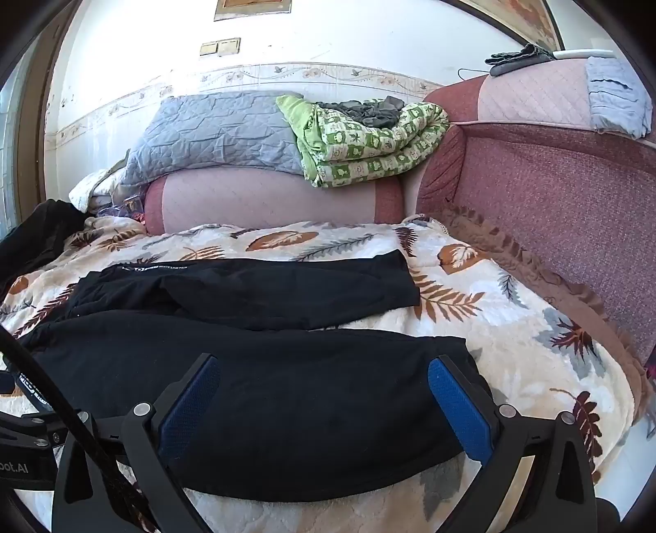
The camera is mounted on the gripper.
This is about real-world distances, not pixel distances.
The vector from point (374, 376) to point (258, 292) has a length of 17 cm.
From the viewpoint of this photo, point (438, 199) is 69 cm away.
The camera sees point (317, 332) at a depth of 24 cm.
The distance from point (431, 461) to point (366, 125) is 69 cm.
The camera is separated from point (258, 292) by 30 cm.
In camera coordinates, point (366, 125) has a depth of 56 cm.
